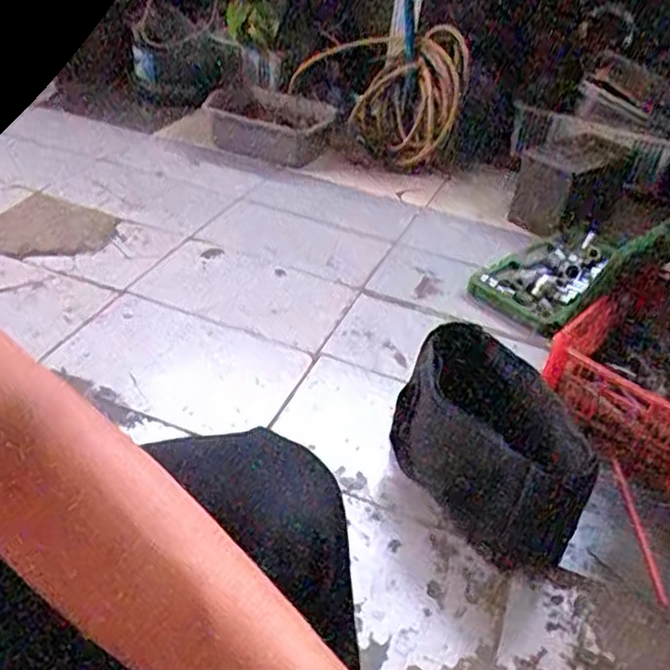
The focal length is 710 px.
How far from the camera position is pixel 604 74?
140.3 centimetres

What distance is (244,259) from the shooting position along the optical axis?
1478 millimetres

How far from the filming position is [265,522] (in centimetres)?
42.0

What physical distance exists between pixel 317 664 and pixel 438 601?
0.666 metres

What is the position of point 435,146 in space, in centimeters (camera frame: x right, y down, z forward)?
(25.7, -48.3, 181.6)

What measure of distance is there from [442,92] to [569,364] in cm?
83.3

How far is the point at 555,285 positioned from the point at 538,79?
654 mm

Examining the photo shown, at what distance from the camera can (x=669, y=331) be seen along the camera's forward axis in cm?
135.9

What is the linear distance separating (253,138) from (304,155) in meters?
0.145

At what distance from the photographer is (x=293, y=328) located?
1329 mm

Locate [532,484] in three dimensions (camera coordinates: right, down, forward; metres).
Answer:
(0.259, 0.196, 0.927)

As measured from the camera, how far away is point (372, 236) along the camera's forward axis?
1572 millimetres

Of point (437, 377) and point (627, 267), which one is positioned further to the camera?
point (627, 267)

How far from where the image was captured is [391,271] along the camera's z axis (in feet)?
4.829

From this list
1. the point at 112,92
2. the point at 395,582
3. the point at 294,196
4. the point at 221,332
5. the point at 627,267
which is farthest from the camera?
the point at 112,92

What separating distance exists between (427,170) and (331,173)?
273 mm

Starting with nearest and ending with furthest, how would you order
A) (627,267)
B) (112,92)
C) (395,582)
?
1. (395,582)
2. (627,267)
3. (112,92)

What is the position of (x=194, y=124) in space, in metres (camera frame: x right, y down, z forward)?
(-0.365, -0.548, 1.841)

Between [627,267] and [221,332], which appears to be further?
[627,267]

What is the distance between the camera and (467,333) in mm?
1033

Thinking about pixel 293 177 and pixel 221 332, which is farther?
pixel 293 177

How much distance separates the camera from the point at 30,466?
293 mm

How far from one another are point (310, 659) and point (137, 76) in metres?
1.884
